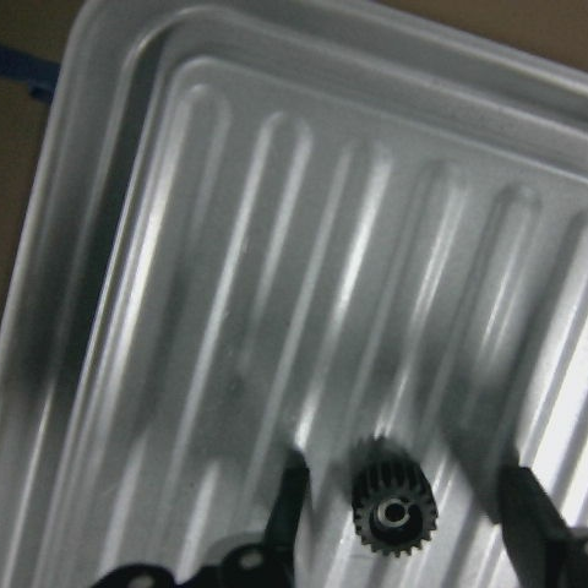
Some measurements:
Question: How much is the width of the small black gear seen at (395,508), in cm?
Answer: 2.0 centimeters

